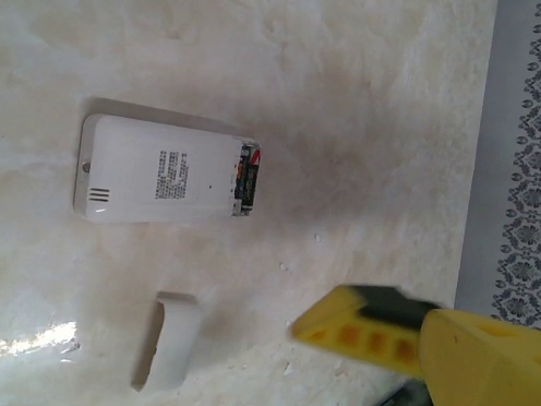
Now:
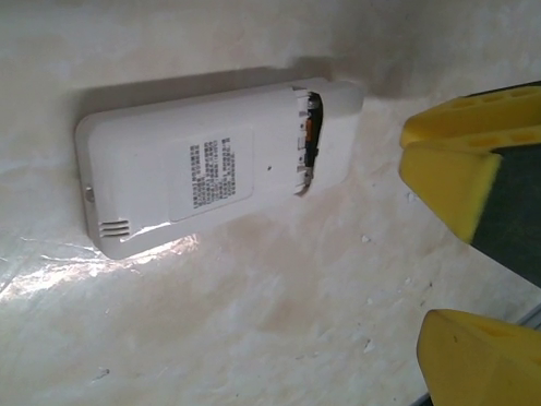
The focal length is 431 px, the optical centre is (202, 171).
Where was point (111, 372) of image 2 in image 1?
[81, 347]
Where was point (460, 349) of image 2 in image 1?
on the gripper
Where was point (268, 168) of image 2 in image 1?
[210, 187]
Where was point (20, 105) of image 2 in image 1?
[47, 118]
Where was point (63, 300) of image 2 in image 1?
[54, 274]
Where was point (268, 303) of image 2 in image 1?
[207, 309]
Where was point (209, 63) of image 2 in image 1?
[173, 110]
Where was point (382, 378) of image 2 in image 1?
[300, 404]
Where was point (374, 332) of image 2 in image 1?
[292, 355]
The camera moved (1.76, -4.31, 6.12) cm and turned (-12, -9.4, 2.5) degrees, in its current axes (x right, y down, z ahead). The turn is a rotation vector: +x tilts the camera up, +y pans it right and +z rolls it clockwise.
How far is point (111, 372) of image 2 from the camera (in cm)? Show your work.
Match in image 1: (81, 347)
Lens distortion: small
With the camera's turn undone = (81, 347) rotated by (12, 9.4, -2.5) degrees = (165, 248)
Disparity in y = 248 - 372 = -124 px
Pixels from centre = 248 - 171 = 77 px
Depth = (focal length * move down - pixels from centre * move ahead) / disparity = (431 * (-4.31) - 77 * 6.12) / (-124) = (-1857.61 - 471.24) / (-124) = -2328.85 / (-124) = 18.8 cm
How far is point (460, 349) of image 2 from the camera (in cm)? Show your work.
Match in image 1: it moves with the camera, so can't triangulate
Depth ≈ 8.1 cm
